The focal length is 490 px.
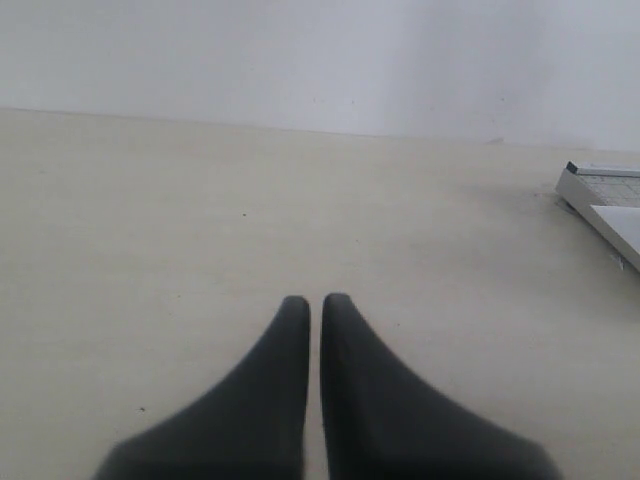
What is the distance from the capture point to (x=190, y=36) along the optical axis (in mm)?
592

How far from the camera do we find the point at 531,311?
1.353 ft

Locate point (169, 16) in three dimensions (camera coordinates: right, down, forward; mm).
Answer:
(-172, -234, 577)

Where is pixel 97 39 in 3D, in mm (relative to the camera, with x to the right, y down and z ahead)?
(-259, -210, 585)

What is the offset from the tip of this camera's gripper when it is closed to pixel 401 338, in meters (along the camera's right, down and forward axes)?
(0.061, 0.058, 0.248)

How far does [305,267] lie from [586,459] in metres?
0.24

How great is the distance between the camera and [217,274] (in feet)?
1.33

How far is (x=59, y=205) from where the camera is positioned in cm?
46.4

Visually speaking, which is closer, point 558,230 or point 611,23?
point 558,230

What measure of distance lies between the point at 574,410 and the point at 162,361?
10.85 inches

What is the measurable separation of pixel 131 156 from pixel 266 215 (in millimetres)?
187

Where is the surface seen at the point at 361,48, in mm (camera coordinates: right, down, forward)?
(55, -212, 620)

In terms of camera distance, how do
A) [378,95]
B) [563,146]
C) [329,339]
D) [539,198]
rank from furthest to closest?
[563,146] > [378,95] > [539,198] > [329,339]

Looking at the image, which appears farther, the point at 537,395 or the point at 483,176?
the point at 483,176

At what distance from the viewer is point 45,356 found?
321 mm

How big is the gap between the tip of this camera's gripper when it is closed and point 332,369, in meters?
0.02

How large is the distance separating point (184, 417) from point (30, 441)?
0.884ft

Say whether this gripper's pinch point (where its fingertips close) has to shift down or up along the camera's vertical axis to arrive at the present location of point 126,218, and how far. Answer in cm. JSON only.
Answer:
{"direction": "up", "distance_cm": 3.1}

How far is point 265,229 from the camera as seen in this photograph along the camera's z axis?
0.47 meters

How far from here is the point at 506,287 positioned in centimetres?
43.5

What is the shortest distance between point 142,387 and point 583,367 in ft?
1.01

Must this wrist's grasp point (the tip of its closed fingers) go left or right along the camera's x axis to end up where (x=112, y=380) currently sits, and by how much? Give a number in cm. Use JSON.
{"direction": "left", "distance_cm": 13.0}

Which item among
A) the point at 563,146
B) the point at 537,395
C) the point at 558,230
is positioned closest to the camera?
the point at 537,395

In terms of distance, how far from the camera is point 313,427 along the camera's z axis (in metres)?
0.30

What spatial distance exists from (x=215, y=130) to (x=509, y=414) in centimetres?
48.1

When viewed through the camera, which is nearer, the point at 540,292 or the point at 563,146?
the point at 540,292

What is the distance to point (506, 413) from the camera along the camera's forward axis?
0.32 meters
